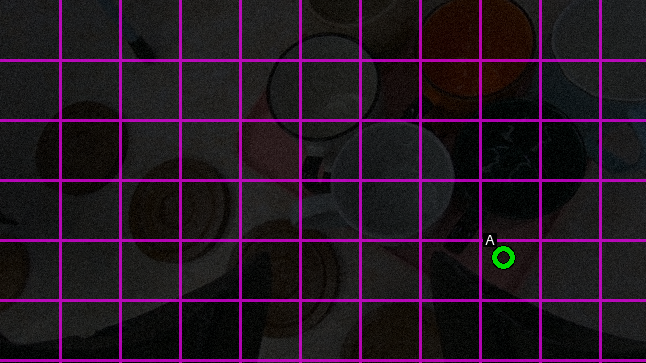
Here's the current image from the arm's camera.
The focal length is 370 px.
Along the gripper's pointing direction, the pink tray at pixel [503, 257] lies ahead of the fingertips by 4 inches.
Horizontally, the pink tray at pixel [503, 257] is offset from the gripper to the right.
